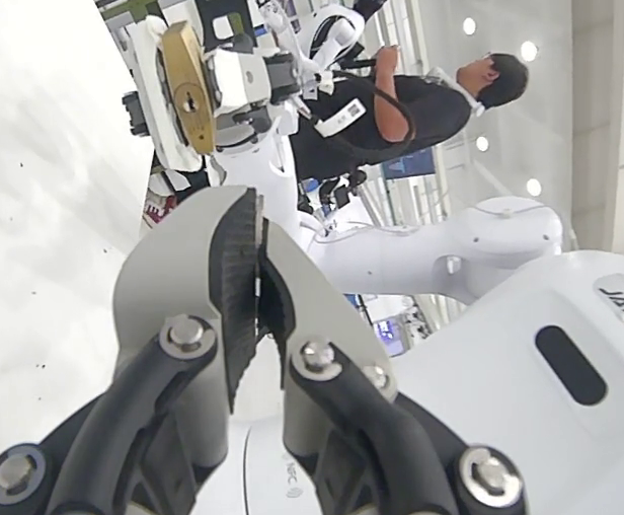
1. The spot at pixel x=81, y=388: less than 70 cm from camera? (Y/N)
Y.
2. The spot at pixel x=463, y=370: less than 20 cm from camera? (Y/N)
N.
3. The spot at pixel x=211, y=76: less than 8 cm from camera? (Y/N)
N.
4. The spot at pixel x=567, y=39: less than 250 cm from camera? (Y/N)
N.
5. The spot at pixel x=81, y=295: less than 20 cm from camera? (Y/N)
N.
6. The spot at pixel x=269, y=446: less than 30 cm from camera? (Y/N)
N.
